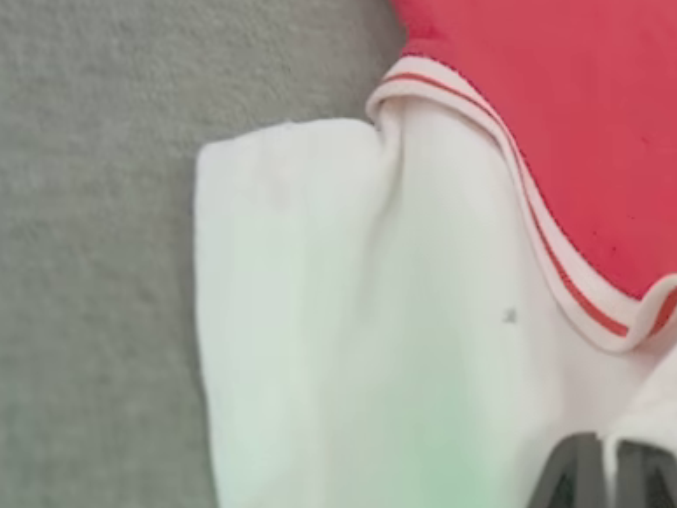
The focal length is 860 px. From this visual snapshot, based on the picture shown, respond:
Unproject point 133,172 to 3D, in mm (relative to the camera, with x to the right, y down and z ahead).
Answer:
(-41, -17, 206)

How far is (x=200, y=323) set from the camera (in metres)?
0.18

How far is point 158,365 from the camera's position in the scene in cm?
17.5

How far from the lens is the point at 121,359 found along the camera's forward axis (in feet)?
0.57

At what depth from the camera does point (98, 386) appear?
0.17 meters

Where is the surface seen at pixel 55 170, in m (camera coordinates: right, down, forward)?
(-0.055, -0.016, 0.202)

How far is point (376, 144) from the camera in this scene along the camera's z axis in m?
0.22

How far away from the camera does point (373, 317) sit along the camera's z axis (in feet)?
0.61

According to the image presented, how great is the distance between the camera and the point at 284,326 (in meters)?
0.19

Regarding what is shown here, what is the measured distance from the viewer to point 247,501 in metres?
0.16

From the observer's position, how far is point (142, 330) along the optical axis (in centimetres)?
18.0
